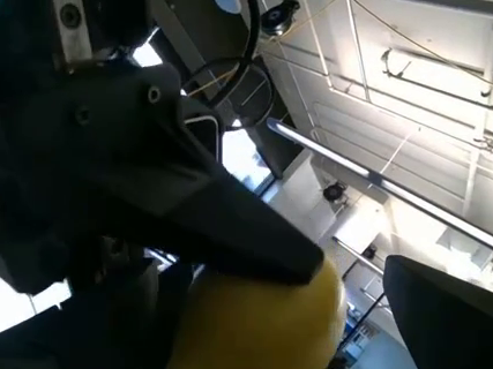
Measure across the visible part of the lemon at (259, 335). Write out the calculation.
Actual size ≈ 4.2 cm
Endpoints: (173, 346), (343, 326)
Size in the image = √((343 − 173)² + (346 − 326)²) = 171 px
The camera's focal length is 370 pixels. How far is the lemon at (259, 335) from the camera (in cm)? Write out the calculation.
Depth = focal length × actual size / size in the image = 370 × 4.2 / 171 = 9.1 cm
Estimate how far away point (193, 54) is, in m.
3.769
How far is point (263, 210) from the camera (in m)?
0.098
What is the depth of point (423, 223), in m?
4.230
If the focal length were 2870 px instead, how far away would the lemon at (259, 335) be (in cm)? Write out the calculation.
Depth = focal length × actual size / size in the image = 2870 × 4.2 / 171 = 70.5 cm
